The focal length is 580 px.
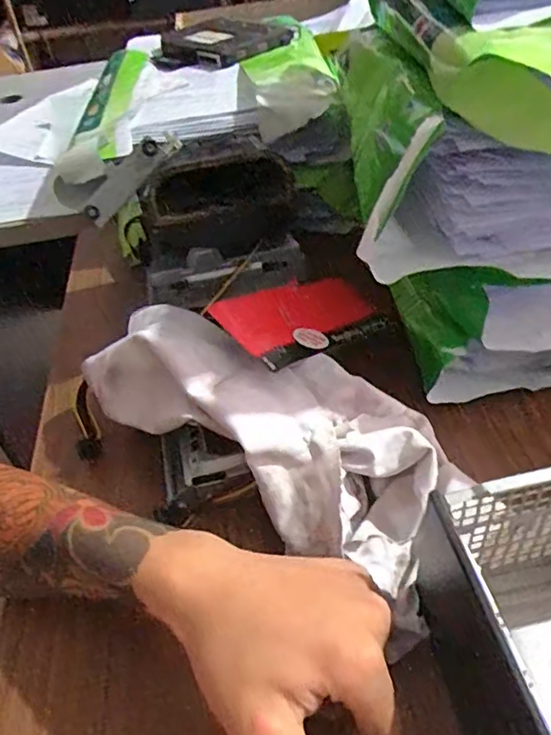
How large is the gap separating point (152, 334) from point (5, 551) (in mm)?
158

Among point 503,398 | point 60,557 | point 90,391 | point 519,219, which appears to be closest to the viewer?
point 60,557

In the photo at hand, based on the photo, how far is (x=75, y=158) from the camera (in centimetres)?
57.5

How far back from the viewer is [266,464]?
1.101 feet

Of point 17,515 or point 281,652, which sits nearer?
point 281,652

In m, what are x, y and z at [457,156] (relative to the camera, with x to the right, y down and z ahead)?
(0.105, -0.122, 0.338)

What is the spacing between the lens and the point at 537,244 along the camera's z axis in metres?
0.379

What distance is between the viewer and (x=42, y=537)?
30.7 cm

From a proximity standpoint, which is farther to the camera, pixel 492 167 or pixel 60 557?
pixel 492 167

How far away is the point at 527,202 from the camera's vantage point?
0.363 m

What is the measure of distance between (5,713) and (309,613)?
192 millimetres

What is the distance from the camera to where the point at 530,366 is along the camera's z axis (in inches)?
15.61

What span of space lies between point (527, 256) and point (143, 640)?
1.091 ft

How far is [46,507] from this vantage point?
0.323m

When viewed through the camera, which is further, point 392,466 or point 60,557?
point 392,466

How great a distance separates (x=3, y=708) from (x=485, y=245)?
39.4cm

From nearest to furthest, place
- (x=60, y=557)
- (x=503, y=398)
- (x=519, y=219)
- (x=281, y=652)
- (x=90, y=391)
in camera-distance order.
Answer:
(x=281, y=652) < (x=60, y=557) < (x=519, y=219) < (x=503, y=398) < (x=90, y=391)

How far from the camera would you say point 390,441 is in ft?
1.109

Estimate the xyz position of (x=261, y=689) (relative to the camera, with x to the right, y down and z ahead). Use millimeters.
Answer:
(-5, 124, 225)

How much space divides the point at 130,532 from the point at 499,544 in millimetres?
188

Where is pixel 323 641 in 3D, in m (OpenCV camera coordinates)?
(0.019, 0.110, 0.234)

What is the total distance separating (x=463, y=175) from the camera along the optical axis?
34.9 cm
